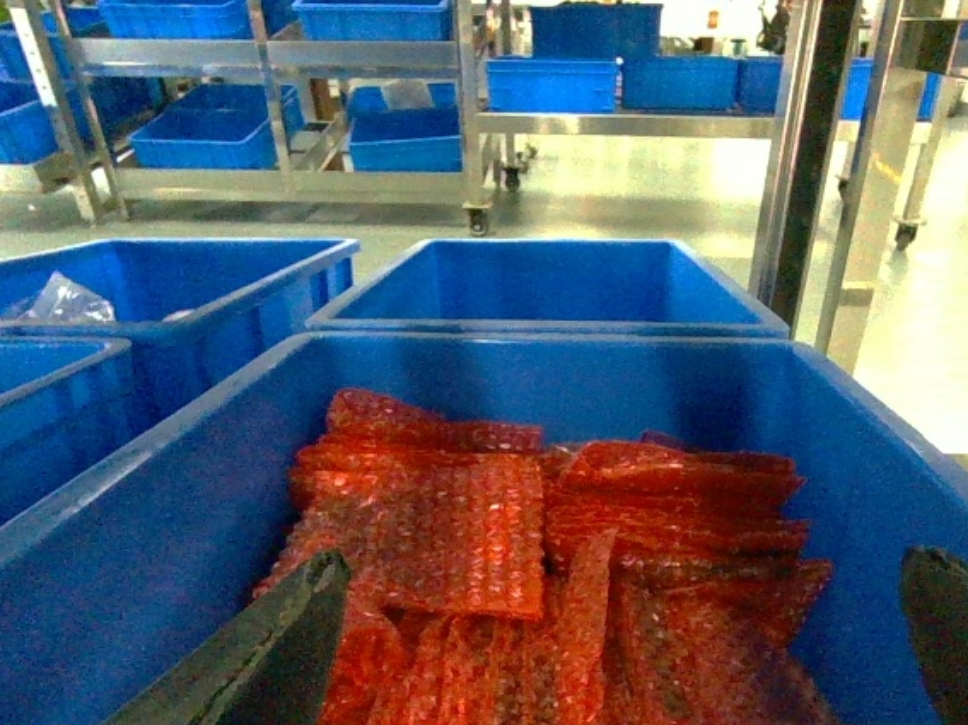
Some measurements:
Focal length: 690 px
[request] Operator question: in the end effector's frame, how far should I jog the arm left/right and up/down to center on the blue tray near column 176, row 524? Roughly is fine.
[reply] Move 18 centimetres to the left and 12 centimetres down.
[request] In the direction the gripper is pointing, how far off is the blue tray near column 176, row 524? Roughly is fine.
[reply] 16 centimetres or so.
